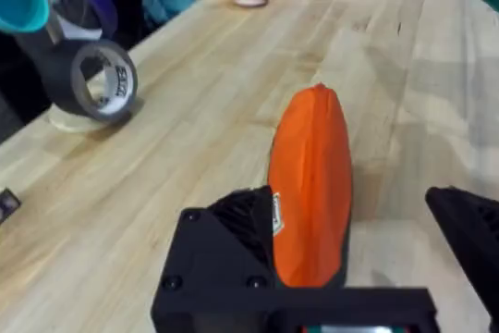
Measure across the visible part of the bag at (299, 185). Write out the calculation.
True size ~ 7.7 cm
Edges: (270, 185), (351, 185)
Size in pixels = 351 - 270 = 81 px
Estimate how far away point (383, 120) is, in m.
0.45
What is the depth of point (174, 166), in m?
0.39
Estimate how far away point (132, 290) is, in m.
0.29
